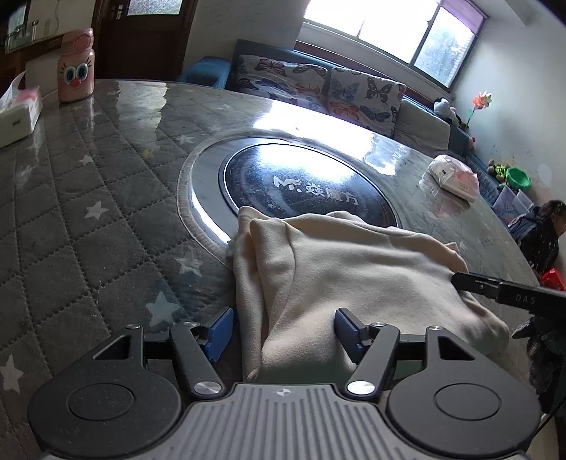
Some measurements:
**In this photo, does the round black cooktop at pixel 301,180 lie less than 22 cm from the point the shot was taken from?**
No.

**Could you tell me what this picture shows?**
A cream cloth lies on a dark table with a round black centre, with black gripper parts in the foreground and a blue sofa with patterned cushions by a window behind.

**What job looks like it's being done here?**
Handling or folding a cloth

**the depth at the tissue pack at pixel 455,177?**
48.3 cm.

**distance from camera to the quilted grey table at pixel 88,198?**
19.7 cm.

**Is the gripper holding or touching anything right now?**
A cream cloth

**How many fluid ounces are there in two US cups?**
Two US cups hold 16 US fluid ounces.

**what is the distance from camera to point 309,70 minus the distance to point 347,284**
130.5 cm.

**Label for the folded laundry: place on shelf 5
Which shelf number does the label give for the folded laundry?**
The label says shelf 5.

